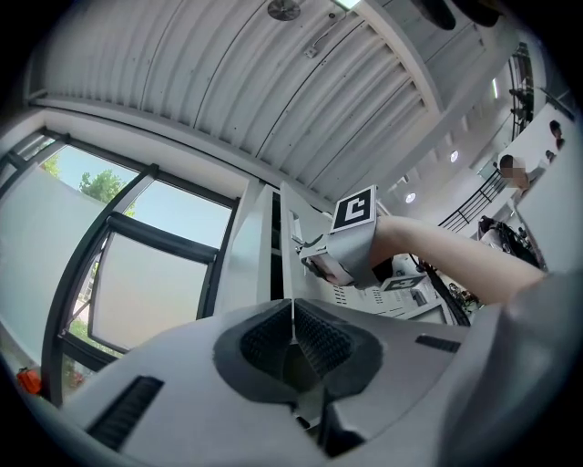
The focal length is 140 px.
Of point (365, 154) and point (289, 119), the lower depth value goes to point (289, 119).
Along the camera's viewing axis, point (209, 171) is 1085 mm out.
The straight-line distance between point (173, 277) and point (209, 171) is 935 mm.
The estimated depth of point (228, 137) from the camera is 1141 mm.
